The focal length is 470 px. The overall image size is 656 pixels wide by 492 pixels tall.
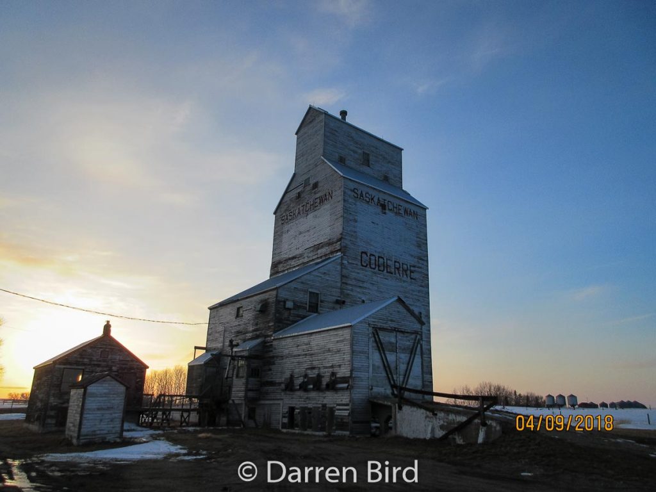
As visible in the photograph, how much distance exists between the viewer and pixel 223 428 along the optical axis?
29.0 meters

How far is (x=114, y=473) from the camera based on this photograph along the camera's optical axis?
12.9 metres

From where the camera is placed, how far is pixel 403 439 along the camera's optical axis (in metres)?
20.4

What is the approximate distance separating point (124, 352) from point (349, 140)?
2497cm

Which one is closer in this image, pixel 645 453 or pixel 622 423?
pixel 645 453

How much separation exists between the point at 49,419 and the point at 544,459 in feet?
88.8

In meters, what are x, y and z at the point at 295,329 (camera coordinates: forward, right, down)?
(29.48, -2.09, 5.30)

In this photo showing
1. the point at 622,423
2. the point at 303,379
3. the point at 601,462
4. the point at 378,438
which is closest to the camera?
the point at 601,462

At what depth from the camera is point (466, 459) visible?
15.2m

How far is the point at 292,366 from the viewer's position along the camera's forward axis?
1116 inches

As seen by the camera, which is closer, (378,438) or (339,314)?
(378,438)

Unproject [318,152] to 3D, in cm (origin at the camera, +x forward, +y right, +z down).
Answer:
(4006, -80, -803)

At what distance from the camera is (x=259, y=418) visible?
2978cm

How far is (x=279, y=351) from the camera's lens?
29781 millimetres

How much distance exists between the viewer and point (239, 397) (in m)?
30.3

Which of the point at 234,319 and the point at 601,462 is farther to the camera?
the point at 234,319

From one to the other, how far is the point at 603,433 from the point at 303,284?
19472mm

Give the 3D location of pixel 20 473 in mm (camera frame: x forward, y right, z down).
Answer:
(12906, -8524, 6302)

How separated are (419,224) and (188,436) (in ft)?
82.2

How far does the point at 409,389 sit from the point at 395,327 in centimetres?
567

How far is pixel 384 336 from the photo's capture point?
2616cm

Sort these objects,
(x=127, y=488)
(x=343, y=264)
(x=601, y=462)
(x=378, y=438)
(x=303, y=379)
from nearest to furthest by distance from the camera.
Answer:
(x=127, y=488)
(x=601, y=462)
(x=378, y=438)
(x=303, y=379)
(x=343, y=264)

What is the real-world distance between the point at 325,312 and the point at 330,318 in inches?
185
